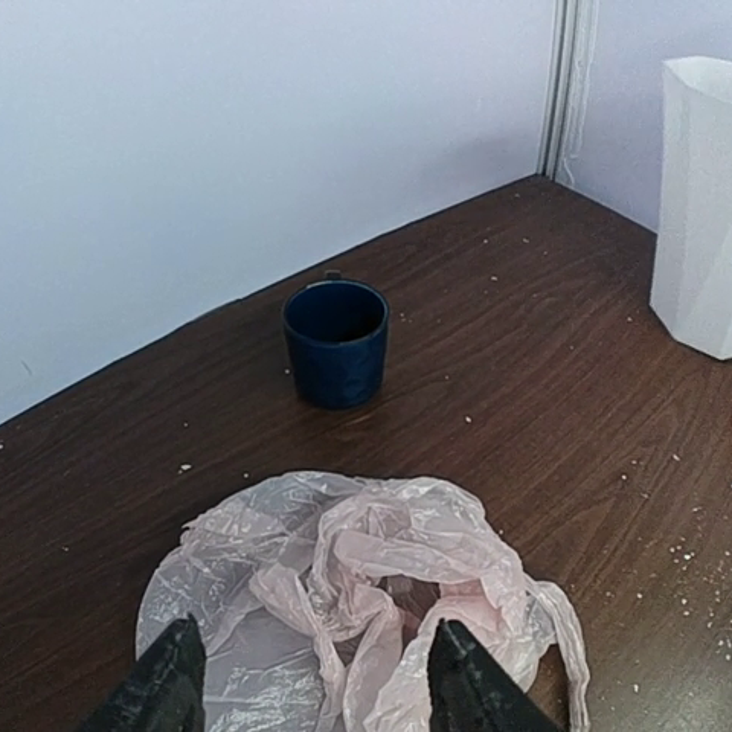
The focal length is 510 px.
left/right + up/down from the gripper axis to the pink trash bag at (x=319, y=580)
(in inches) 0.1 inches to the right; 6.1 inches down
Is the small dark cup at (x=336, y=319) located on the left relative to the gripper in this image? no
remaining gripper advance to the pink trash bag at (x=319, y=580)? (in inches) ~6.6 inches
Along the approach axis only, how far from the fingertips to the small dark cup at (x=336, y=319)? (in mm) ~390 millimeters
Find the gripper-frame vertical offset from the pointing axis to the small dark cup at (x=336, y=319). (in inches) 2.2 inches down
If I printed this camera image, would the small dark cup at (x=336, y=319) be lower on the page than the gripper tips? no
